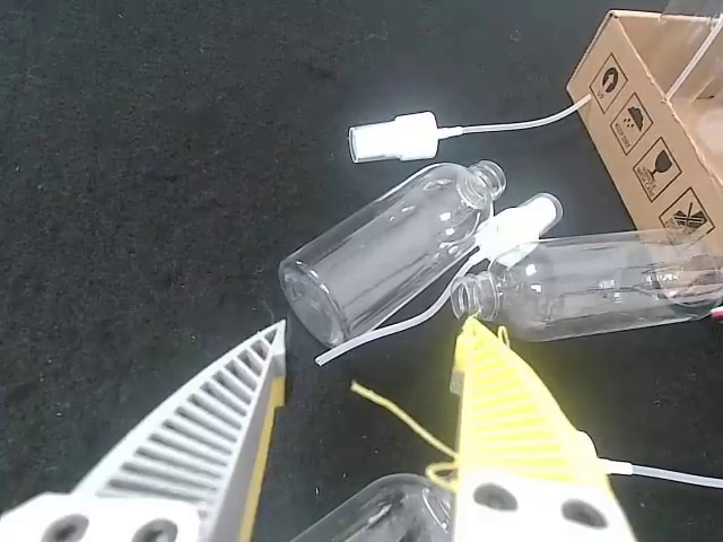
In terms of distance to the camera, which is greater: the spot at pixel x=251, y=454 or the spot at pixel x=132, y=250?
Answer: The spot at pixel x=132, y=250 is the farther one.
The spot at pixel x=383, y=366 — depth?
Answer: Looks like 8.1 inches.
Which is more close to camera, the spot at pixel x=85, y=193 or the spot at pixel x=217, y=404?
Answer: The spot at pixel x=217, y=404, I think.
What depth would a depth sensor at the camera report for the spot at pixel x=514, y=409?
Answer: I'd estimate 4.0 inches.
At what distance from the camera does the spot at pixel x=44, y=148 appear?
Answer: It's 9.5 inches away.
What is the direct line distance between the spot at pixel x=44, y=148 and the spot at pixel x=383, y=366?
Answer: About 7.3 inches.
